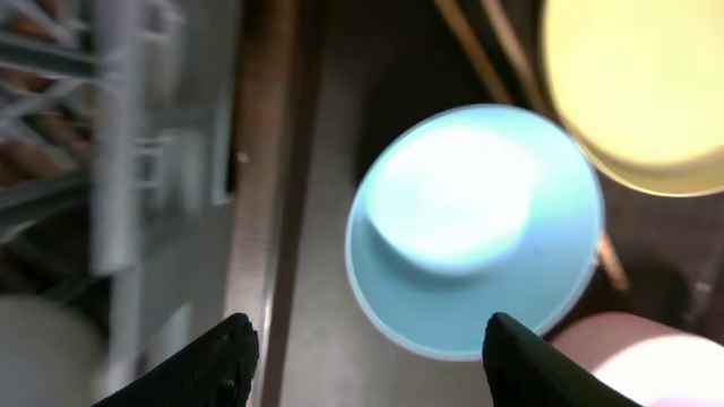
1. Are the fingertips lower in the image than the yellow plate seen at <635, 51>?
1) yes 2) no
1
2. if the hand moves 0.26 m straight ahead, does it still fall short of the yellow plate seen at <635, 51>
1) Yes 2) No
2
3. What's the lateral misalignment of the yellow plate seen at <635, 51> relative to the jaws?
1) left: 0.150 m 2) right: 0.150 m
2
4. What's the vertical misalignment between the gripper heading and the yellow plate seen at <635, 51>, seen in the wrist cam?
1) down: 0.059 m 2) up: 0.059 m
2
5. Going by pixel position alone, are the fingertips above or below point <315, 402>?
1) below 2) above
2
